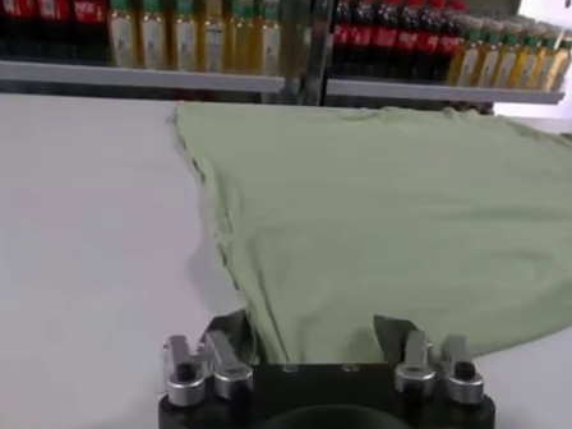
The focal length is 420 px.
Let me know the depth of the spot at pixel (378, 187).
42.4 centimetres
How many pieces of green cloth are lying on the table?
There is one piece of green cloth on the table.
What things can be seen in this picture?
Green cloth, white table, bottled drinks, shelves, gripper
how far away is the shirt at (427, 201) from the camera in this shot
40.9 centimetres
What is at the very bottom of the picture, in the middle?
A black robot gripper
